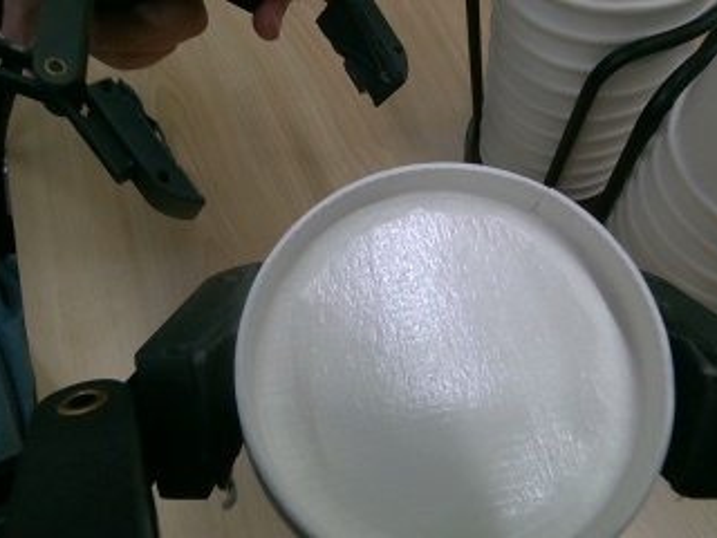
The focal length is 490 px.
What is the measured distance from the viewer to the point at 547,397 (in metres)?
0.07

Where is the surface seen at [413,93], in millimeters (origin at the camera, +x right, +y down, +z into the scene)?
(39, -123, 337)

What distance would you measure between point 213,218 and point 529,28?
0.722 feet

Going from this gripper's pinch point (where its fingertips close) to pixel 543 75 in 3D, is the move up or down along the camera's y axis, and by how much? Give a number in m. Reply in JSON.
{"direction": "up", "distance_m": 0.088}

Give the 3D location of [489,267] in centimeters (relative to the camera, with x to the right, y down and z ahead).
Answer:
(2.2, 0.0, 8.0)

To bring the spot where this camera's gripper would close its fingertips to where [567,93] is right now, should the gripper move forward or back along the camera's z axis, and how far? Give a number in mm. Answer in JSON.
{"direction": "forward", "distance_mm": 85}

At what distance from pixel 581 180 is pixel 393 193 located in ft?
0.67

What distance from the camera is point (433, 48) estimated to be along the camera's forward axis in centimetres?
35.0

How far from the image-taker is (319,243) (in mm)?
83

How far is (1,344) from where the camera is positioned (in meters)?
0.31

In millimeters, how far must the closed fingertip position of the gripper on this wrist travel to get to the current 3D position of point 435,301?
33

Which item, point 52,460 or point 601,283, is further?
point 601,283

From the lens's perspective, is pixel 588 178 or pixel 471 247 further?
pixel 588 178

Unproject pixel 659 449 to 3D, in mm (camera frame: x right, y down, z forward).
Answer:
(42, 25, 65)

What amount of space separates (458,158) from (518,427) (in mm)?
260

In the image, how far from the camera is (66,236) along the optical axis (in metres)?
0.34

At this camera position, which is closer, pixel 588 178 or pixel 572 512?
pixel 572 512

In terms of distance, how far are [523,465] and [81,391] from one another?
63mm

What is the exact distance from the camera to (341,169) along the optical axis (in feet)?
1.06

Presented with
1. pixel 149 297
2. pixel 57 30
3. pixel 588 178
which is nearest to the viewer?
pixel 57 30

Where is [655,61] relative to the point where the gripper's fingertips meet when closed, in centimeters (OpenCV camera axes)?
(9.6, -8.5, 6.4)

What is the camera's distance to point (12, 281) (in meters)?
0.35

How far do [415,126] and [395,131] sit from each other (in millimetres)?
14

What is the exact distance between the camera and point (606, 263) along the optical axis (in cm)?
7.6

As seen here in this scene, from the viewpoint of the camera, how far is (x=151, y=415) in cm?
7.1

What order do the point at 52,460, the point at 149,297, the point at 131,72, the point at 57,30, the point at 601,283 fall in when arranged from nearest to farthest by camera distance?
1. the point at 52,460
2. the point at 601,283
3. the point at 57,30
4. the point at 149,297
5. the point at 131,72

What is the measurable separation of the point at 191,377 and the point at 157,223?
0.29 metres
